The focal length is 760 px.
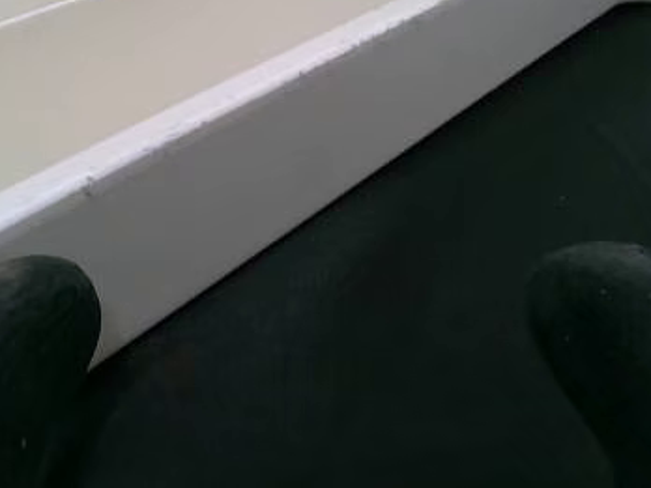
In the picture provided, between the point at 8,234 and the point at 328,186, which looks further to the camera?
the point at 328,186

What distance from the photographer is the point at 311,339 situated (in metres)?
0.134

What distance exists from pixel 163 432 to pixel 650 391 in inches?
2.76

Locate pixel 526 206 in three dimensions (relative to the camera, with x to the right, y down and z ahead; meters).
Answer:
(0.044, -0.008, 0.172)

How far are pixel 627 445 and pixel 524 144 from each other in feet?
0.390

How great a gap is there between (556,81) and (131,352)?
0.510 ft

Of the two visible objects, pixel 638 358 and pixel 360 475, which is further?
pixel 360 475

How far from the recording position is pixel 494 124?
0.200 meters

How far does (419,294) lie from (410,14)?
0.052 meters

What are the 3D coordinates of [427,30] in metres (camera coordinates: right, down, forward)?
(0.019, -0.041, 0.146)

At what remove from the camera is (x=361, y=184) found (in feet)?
0.567

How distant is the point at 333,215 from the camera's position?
16.2 centimetres

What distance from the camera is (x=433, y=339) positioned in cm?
13.7

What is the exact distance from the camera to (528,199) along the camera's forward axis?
0.174 metres

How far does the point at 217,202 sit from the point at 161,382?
0.032 m

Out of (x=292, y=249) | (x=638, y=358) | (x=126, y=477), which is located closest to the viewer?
(x=638, y=358)

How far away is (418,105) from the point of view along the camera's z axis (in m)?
0.158

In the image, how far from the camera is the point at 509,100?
212 mm

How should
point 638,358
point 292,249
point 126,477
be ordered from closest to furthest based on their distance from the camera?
1. point 638,358
2. point 126,477
3. point 292,249

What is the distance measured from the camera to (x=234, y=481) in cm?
11.2

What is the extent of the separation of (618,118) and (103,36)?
0.140m

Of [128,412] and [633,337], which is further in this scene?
[128,412]

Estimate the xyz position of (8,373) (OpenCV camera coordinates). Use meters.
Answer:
(-0.030, 0.012, 0.069)
